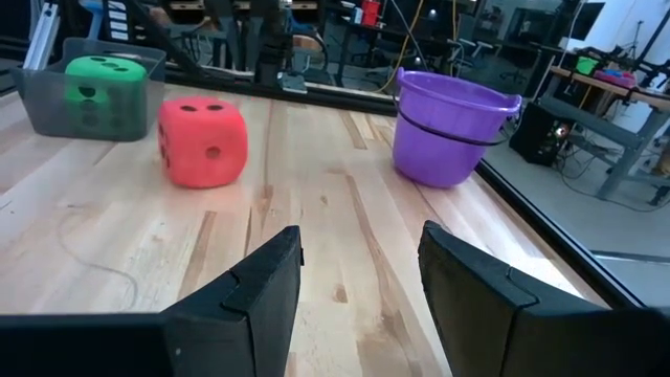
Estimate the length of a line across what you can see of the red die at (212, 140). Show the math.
Physical size ≈ 9.0 cm
Endpoints: (159, 145), (246, 138)
Size in pixels = √((246 − 159)² + (145 − 138)²) = 87 px
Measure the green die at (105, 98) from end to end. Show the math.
Physical size ≈ 10.2 cm
Endpoints: (105, 57), (105, 138)
Size in pixels = 138 − 57 = 81 px
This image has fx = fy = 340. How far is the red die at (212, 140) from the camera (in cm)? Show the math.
Depth = focal length × physical size / size in pixels = 340 × 9.0 / 87 = 35.2 cm
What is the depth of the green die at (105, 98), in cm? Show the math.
Depth = focal length × physical size / size in pixels = 340 × 10.2 / 81 = 42.8 cm
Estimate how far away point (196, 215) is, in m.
0.341
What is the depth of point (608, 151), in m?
3.017
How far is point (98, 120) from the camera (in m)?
0.415
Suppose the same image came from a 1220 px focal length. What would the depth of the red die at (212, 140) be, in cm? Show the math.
Depth = focal length × physical size / size in pixels = 1220 × 9.0 / 87 = 126.2 cm
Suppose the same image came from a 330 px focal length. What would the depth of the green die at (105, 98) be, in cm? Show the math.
Depth = focal length × physical size / size in pixels = 330 × 10.2 / 81 = 41.6 cm
